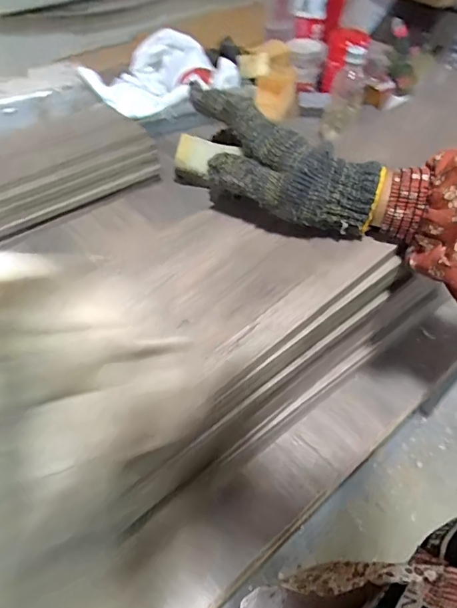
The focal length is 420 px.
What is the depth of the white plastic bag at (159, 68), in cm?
100.3
